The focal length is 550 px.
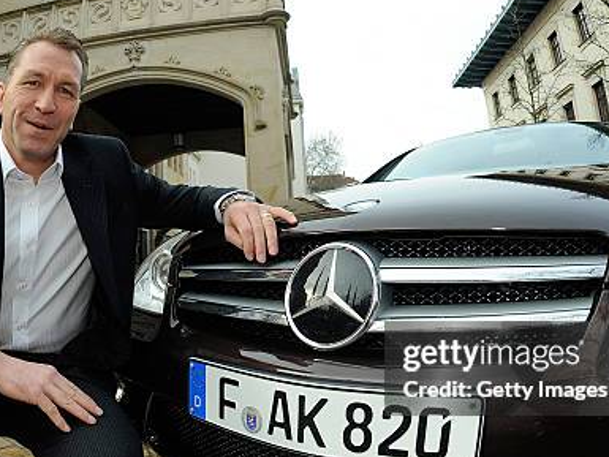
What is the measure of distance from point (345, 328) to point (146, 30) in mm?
11433

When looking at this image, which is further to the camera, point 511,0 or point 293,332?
point 511,0

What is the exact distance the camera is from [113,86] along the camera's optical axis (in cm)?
1113

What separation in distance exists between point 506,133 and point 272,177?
7.75 m

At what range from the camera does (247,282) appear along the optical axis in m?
1.29

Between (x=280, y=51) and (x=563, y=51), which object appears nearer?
(x=280, y=51)

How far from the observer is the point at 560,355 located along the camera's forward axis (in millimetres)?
962

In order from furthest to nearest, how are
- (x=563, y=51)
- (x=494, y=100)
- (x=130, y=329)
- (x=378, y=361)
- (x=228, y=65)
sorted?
1. (x=494, y=100)
2. (x=563, y=51)
3. (x=228, y=65)
4. (x=130, y=329)
5. (x=378, y=361)

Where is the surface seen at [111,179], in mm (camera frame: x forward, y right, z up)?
(1653, -585, 147)

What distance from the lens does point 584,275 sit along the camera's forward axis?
1.03 metres

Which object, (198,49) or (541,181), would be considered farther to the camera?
(198,49)

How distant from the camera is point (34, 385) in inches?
47.0

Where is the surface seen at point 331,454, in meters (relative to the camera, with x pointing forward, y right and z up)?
(1.03, 0.05, -0.43)

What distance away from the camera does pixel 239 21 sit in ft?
35.8

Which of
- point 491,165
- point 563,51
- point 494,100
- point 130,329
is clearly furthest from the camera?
point 494,100

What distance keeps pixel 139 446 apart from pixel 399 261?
0.75 metres

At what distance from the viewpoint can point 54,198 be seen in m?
1.56

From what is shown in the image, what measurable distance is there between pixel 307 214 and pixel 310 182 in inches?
1494

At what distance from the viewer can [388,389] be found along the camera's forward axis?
1.00 m

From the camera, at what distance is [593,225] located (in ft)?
3.55

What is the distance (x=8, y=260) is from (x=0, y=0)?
46.9ft

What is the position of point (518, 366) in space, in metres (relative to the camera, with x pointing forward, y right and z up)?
(0.96, 0.38, -0.24)

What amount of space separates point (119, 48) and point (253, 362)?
11.5m
